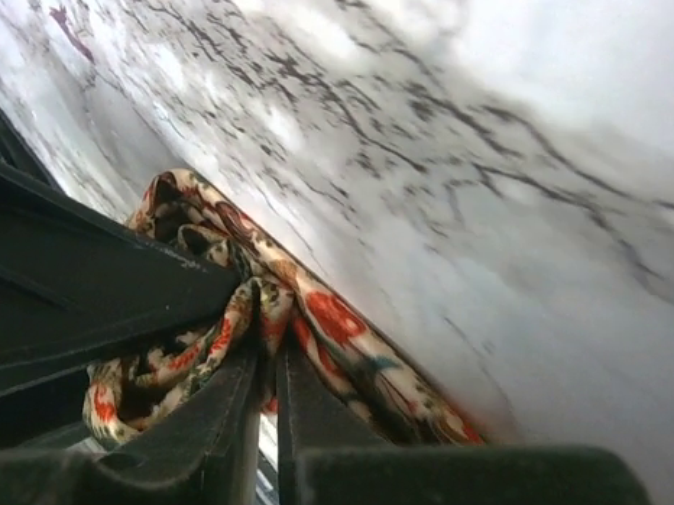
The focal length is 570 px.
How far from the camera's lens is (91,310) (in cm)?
12.4

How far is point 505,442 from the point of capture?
9.6 centimetres

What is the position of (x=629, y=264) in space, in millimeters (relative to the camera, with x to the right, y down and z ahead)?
(29, 1, 59)

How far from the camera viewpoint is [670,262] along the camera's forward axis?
55mm

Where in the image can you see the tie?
(331, 323)

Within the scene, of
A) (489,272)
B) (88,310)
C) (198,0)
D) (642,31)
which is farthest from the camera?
(88,310)

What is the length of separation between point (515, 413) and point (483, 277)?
0.025 meters

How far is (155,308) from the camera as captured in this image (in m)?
0.124

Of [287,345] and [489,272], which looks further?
[287,345]

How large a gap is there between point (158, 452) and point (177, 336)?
0.179 ft

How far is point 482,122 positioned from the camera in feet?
0.210

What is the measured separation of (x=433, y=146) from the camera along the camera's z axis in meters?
0.072

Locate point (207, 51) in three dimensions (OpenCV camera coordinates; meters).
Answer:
(-0.024, -0.037, 0.106)

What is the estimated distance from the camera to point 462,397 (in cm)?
9.9

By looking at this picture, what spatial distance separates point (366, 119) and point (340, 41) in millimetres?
11

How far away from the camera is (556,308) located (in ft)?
0.230

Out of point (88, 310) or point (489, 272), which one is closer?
point (489, 272)

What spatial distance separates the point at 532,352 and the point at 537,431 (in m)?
0.017
